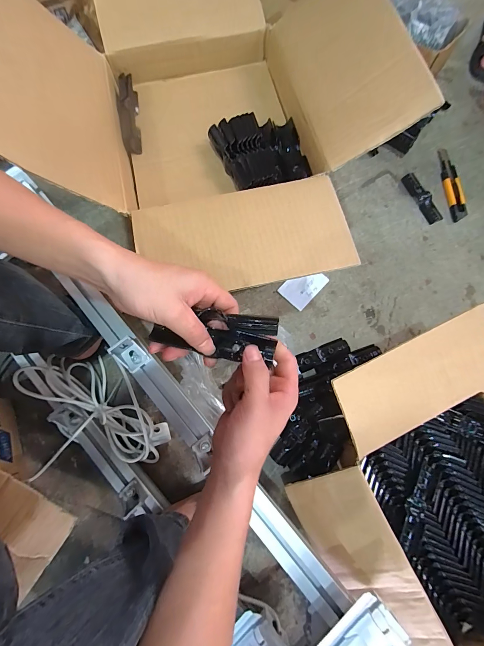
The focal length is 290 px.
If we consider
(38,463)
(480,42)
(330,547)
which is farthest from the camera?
(480,42)

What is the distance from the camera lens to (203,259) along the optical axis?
0.352 meters

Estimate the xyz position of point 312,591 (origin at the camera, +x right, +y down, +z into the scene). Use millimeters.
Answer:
(92, 351, 386)

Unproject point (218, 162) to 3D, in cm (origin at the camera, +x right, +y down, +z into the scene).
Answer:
(-3.8, -25.5, 46.9)

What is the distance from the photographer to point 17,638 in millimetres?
188

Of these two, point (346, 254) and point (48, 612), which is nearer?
point (48, 612)

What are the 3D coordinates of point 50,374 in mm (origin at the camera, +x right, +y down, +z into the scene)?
(-356, 95, 549)

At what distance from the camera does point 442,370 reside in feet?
1.400

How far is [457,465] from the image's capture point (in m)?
0.488

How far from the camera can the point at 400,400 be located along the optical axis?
0.417 m

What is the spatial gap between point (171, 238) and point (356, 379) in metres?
0.301

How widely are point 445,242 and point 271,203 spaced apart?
1.663ft

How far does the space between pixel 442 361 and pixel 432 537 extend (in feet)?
0.920

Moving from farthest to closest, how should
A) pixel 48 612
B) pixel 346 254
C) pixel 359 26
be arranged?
pixel 359 26 > pixel 346 254 > pixel 48 612

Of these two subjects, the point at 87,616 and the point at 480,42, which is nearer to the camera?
the point at 87,616

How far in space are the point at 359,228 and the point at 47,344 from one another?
63.8 cm

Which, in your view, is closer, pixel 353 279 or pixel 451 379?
pixel 451 379

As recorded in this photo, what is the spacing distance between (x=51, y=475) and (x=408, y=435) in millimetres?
646

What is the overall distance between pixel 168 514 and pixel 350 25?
73.4 centimetres

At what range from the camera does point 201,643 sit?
226mm

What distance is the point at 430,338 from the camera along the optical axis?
415 mm

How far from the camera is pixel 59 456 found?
549 mm

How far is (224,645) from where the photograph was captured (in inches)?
9.29
